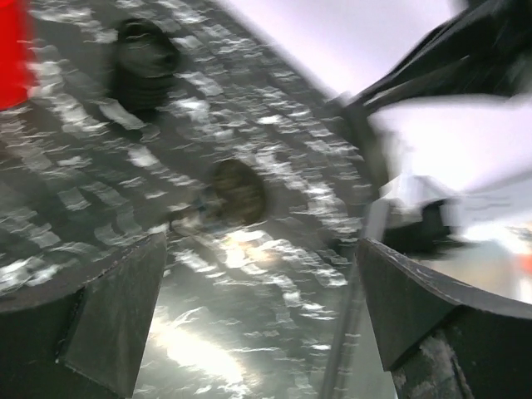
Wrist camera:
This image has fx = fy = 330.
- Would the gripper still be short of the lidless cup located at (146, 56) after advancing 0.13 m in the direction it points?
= Yes.
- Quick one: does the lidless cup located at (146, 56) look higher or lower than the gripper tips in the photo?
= Higher.
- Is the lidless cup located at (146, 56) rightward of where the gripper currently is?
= No.
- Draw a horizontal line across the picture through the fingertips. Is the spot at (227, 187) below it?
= No.
